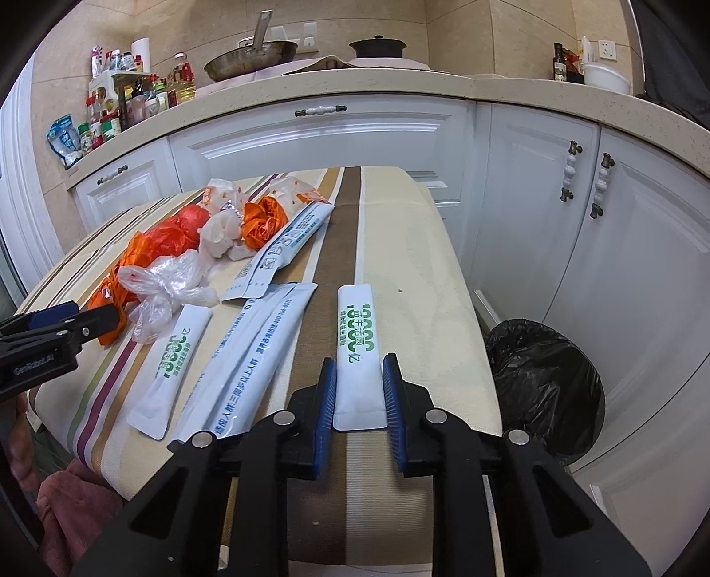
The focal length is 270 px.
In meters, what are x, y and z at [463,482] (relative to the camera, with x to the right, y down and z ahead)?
(0.025, 0.044, 0.050)

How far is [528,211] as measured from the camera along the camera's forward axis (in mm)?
508

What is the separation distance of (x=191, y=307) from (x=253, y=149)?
1.811ft

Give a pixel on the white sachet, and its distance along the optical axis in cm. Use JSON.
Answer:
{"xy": [357, 337], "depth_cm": 13.9}

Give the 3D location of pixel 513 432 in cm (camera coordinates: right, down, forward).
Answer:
(4.7, 4.0, 6.5)

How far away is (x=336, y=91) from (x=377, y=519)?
0.687 meters

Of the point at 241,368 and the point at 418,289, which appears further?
the point at 418,289

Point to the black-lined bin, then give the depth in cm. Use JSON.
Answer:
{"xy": [542, 382], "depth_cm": 41.1}

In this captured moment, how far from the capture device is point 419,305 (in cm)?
16.4

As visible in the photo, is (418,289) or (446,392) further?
(418,289)

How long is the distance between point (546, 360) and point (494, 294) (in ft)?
1.119

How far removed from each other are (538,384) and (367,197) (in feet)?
1.459

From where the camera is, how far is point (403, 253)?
0.692 feet

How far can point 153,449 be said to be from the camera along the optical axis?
90 millimetres

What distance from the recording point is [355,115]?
0.545 meters

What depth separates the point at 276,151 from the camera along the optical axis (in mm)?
566

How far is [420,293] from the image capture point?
6.79 inches

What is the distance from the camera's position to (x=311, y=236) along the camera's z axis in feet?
0.722

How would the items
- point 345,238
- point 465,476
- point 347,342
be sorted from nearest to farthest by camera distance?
1. point 465,476
2. point 347,342
3. point 345,238
